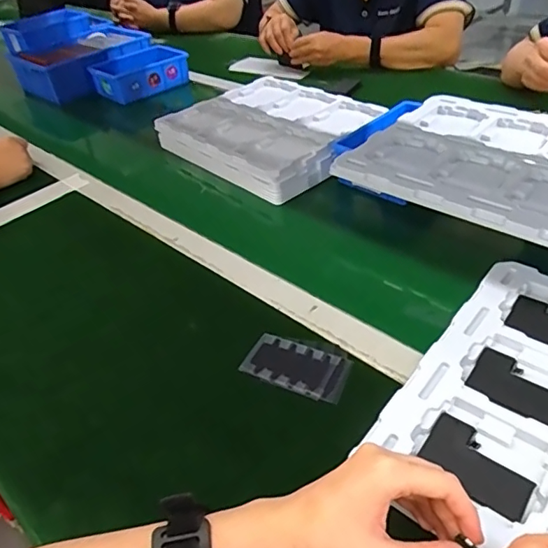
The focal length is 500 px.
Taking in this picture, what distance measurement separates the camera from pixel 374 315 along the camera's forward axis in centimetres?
68.8

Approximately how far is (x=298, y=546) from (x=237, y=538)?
0.037 meters

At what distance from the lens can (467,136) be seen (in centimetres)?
67.9

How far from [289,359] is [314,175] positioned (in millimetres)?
352

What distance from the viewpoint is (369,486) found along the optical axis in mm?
293

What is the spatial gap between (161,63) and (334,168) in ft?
2.469

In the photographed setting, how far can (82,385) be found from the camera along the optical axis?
1.618 feet

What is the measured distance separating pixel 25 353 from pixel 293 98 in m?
0.671

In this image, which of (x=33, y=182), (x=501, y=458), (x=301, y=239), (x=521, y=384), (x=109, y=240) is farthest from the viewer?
(x=33, y=182)

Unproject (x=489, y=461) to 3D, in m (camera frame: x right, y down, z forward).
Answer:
(0.165, 0.144, 0.385)

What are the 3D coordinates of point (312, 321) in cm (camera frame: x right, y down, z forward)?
(4.0, 5.0, 52.9)

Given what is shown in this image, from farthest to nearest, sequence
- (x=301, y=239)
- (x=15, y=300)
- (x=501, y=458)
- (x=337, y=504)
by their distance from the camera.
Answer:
(x=301, y=239) > (x=15, y=300) > (x=501, y=458) > (x=337, y=504)

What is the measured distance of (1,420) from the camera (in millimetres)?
464

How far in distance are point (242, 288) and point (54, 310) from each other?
0.710 ft

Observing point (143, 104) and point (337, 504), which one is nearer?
point (337, 504)

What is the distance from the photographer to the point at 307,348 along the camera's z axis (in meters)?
0.497

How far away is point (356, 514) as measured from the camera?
0.953ft

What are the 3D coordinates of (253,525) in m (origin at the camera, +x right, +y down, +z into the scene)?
(-0.012, 0.152, 0.303)

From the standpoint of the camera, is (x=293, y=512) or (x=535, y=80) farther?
(x=535, y=80)

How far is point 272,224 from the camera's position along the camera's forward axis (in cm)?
77.1

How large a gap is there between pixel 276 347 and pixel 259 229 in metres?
0.310

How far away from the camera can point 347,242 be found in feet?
2.317

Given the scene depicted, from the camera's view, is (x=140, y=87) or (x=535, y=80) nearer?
(x=535, y=80)
